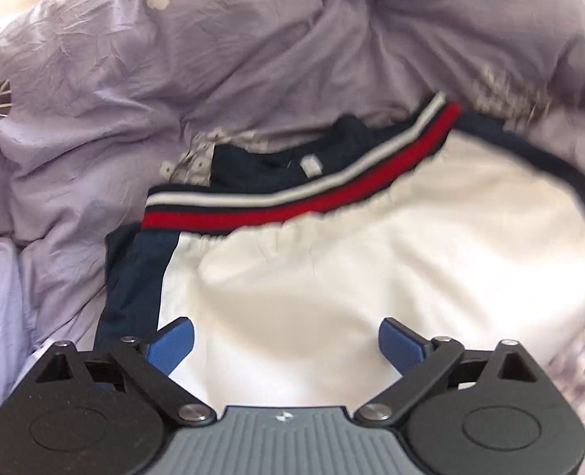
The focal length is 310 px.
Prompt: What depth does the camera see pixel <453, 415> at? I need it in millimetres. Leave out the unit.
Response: 55

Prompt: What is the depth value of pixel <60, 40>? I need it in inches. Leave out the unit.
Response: 7.7

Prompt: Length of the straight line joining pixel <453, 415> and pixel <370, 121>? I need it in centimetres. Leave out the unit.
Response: 37.3

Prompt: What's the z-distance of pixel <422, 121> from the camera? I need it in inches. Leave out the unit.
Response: 11.6

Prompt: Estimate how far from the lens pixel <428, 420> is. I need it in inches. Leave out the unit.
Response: 2.2

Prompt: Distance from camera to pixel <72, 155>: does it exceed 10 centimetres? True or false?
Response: True.

